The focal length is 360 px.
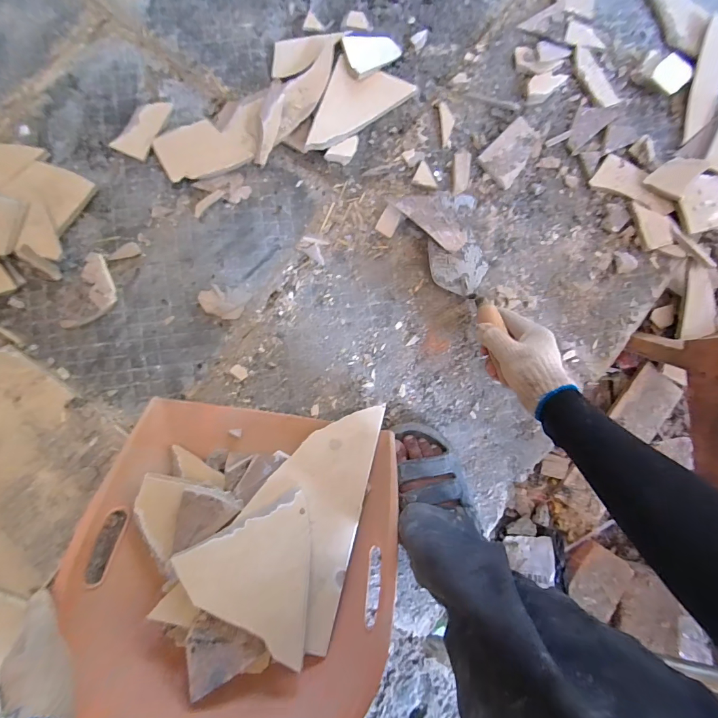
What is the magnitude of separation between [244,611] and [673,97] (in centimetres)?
103.5

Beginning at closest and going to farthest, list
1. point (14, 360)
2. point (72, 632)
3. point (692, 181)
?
1. point (72, 632)
2. point (14, 360)
3. point (692, 181)

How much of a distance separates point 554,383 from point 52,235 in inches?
28.42

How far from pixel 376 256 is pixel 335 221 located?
3.42 inches

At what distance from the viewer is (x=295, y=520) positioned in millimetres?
492

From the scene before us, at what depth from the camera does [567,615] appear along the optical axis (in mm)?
274

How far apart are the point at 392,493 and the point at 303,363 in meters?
0.235

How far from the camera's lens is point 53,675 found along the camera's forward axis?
1.218 ft

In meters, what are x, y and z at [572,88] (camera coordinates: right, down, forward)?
(0.365, -0.462, 0.622)

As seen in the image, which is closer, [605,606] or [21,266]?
[21,266]

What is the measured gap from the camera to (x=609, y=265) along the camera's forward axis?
0.606m

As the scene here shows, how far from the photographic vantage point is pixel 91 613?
448 millimetres

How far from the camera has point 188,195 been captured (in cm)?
57.2

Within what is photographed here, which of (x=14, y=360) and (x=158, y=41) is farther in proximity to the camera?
(x=158, y=41)

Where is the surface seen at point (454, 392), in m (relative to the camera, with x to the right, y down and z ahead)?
(0.155, 0.053, 0.589)

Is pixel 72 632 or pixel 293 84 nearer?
pixel 72 632

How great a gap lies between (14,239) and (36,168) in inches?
4.60

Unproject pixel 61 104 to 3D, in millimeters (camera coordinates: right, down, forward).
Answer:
(-466, -398, 570)

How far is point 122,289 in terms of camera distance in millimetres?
556

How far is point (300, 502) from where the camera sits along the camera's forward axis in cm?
50.0

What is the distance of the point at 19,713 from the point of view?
1.136ft

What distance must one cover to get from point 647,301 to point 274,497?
0.674 meters

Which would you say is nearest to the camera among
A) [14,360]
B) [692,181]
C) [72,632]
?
[72,632]
